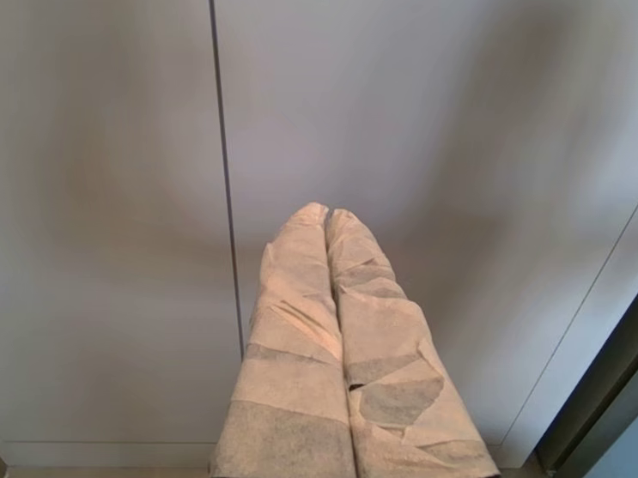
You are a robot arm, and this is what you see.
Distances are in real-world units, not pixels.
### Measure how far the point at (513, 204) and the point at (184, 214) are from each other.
35.8 cm

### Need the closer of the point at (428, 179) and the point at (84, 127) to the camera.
The point at (84, 127)

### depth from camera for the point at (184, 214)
59.1 cm

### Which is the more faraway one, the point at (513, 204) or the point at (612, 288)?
The point at (612, 288)

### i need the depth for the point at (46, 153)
52.1 cm

